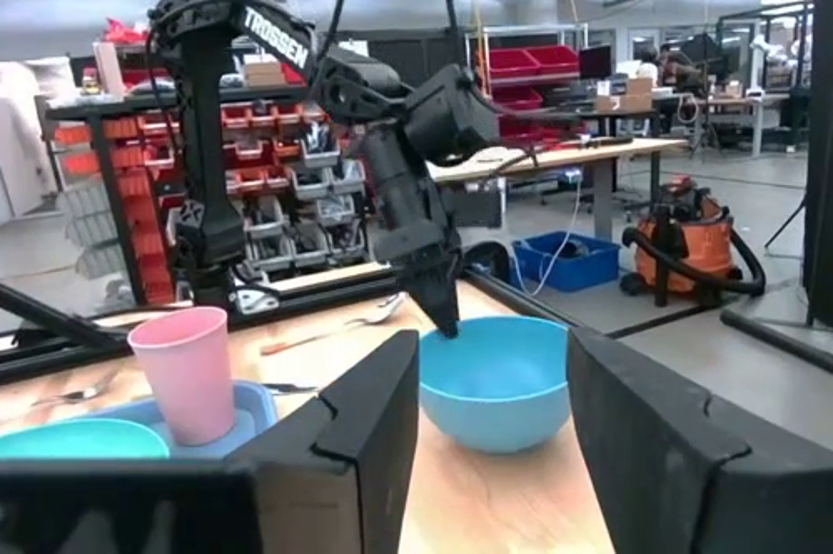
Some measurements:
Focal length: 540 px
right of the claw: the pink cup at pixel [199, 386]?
no
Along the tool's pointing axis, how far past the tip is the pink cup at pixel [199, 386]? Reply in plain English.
Along the tool axis, the pink cup at pixel [199, 386] sits beyond the tool tip by 28.8 cm.
